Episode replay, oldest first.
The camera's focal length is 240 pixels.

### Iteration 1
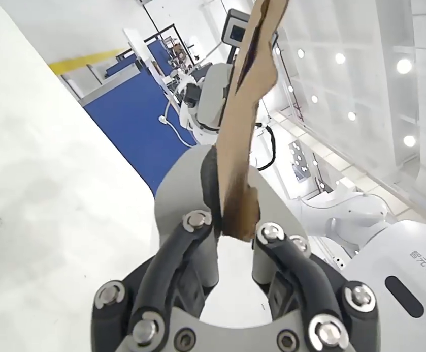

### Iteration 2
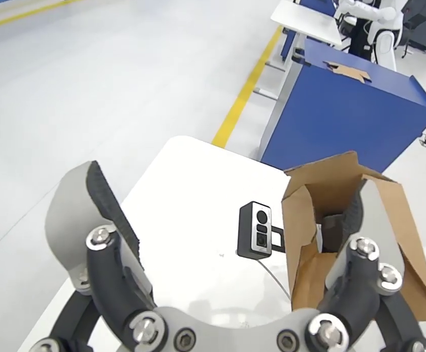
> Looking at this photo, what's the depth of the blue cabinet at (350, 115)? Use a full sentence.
The blue cabinet at (350, 115) has a depth from the camera of 101.1 centimetres.
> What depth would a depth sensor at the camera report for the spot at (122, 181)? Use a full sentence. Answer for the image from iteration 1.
In camera coordinates, the spot at (122, 181) has a depth of 62.9 centimetres.
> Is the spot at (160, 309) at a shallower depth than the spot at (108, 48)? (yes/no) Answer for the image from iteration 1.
Yes
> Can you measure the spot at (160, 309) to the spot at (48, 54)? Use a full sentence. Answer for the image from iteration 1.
The 3D distance between the spot at (160, 309) and the spot at (48, 54) comes to 261.7 centimetres.
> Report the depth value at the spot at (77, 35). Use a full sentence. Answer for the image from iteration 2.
The camera depth at the spot at (77, 35) is 243.5 centimetres.
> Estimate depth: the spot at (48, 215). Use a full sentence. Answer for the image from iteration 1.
The spot at (48, 215) sits 37.4 centimetres from the camera.
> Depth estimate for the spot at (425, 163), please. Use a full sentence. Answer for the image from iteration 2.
The picture puts the spot at (425, 163) at a depth of 216.3 centimetres.
